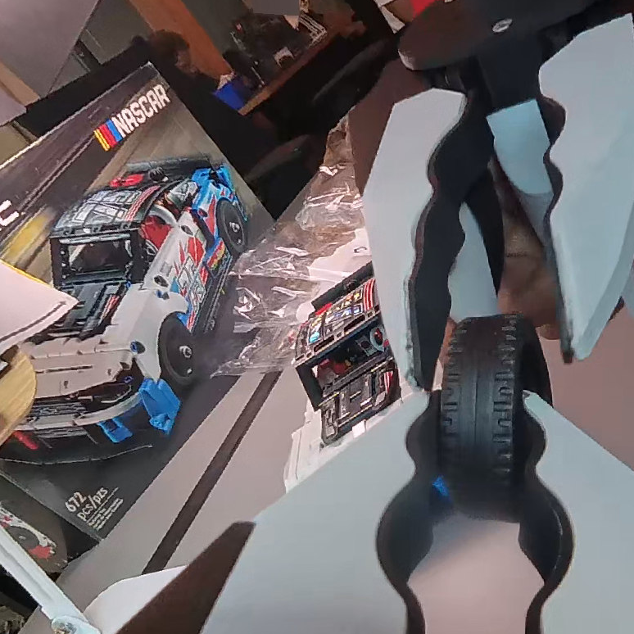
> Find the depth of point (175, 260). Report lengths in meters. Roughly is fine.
0.72
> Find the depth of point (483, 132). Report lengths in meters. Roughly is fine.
0.19
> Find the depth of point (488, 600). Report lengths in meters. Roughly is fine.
0.26
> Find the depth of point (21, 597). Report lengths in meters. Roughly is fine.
1.97
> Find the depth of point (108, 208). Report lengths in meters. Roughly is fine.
0.70
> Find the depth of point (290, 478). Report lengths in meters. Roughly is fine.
0.37
